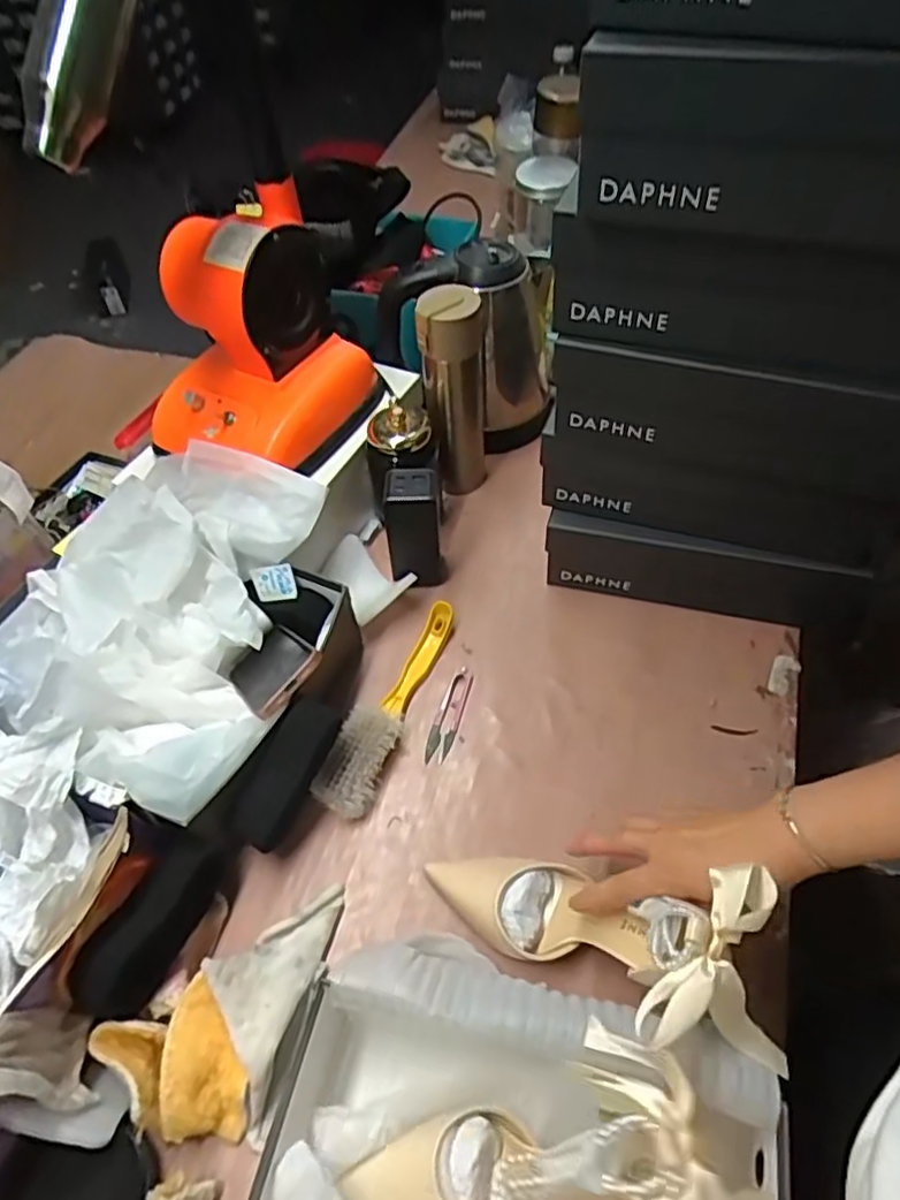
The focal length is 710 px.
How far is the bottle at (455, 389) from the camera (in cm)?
79.5
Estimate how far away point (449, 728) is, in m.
0.68
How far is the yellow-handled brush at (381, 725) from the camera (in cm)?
68.4
